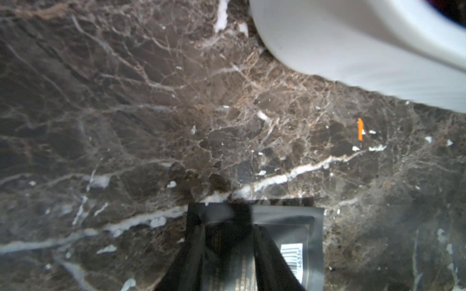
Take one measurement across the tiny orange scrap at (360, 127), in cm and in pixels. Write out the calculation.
Real size: about 1.5 cm
Edge pixels: (360, 118), (360, 140)
Size in pixels = 140 - 118 = 22 px
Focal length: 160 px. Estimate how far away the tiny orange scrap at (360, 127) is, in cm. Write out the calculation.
Depth = focal length * real size / size in pixels = 160 * 1.5 / 22 = 10.9 cm
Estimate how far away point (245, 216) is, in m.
0.100
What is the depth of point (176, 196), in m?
0.089
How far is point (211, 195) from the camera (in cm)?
9.4
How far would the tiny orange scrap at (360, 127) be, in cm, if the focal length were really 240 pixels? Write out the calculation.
Depth = focal length * real size / size in pixels = 240 * 1.5 / 22 = 16.4 cm
